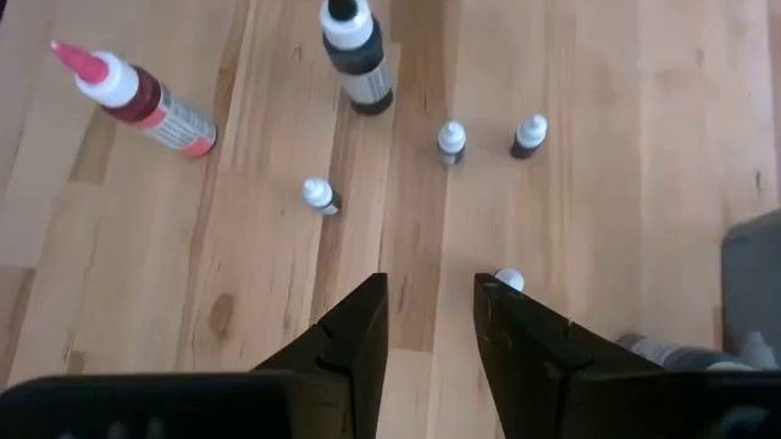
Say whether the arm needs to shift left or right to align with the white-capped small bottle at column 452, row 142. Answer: right
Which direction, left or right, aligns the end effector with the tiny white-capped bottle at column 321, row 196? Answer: left
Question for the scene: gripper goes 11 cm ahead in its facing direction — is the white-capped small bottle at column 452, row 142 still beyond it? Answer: yes
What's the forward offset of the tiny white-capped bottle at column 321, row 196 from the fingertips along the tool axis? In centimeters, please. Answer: approximately 14.7 cm
